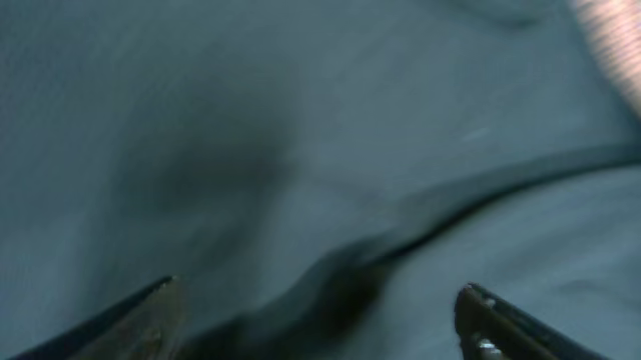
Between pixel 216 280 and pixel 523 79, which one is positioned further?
pixel 523 79

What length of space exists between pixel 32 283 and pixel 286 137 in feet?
0.438

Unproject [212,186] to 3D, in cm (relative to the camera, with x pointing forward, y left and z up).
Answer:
(16.5, 5.5, -0.3)

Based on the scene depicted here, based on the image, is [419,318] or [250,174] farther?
[419,318]

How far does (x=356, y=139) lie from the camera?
0.188m

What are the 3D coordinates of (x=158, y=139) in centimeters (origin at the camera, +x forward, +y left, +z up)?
(15.7, 7.9, 2.0)

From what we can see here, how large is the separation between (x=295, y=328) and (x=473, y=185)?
0.468 ft

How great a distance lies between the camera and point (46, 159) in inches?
5.65

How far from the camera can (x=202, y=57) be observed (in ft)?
0.532

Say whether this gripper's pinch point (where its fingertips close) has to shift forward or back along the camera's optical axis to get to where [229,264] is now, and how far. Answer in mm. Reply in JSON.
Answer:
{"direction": "forward", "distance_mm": 73}

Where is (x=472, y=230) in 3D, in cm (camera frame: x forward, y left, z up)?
(21.4, -9.9, -3.3)

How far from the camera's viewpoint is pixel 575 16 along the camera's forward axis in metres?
0.239

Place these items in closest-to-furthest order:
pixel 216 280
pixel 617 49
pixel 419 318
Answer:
pixel 216 280 → pixel 419 318 → pixel 617 49

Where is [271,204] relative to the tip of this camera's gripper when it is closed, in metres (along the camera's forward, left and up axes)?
(0.079, 0.026, 0.021)

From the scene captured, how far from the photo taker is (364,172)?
0.190 metres

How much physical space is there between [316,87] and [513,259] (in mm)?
179

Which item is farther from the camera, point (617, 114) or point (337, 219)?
point (617, 114)

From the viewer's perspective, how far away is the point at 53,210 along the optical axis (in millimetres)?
145

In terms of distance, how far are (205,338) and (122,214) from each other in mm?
75

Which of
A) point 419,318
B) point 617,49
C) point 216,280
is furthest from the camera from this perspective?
point 617,49

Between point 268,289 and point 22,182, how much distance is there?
4.82 inches

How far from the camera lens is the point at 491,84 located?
0.711ft

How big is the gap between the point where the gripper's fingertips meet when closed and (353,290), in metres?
0.100

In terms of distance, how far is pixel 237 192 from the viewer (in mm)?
168

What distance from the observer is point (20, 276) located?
0.464ft

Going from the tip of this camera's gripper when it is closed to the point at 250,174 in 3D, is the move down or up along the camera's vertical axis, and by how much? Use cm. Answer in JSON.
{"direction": "up", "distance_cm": 3.7}

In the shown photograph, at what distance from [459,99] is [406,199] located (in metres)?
0.075
